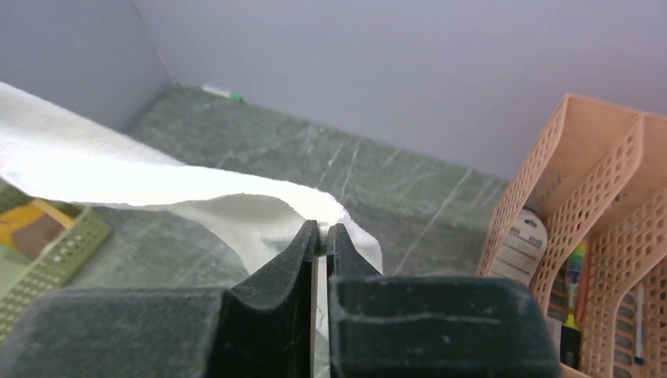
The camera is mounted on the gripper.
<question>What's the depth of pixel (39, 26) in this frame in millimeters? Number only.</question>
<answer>625</answer>
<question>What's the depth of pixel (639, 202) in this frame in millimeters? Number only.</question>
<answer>477</answer>
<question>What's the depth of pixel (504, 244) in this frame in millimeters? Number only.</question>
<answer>532</answer>
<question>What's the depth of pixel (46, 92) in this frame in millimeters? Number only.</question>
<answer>666</answer>
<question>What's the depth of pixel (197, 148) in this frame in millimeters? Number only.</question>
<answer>772</answer>
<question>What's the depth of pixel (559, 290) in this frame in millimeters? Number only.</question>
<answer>546</answer>
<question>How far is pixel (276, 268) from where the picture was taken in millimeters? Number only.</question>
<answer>90</answer>
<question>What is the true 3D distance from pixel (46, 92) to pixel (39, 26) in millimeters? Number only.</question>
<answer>120</answer>
